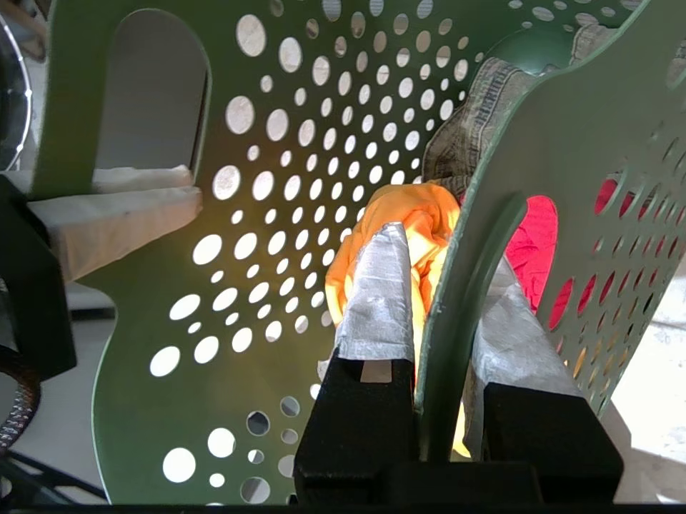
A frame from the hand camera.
Operator: What's the depth to the spot at (671, 337)? Roughly is fine.
Robot: 640 mm
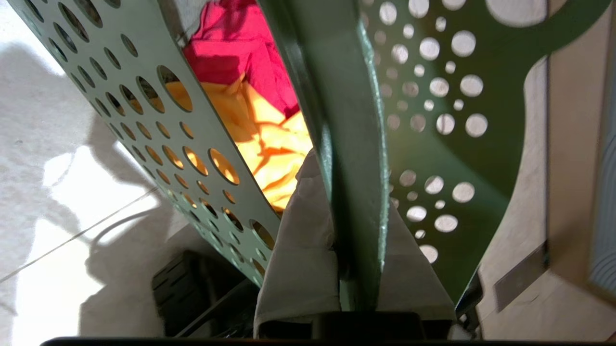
Operator: What's the depth to the spot at (36, 198)? Roughly is fine.
Robot: 433 mm
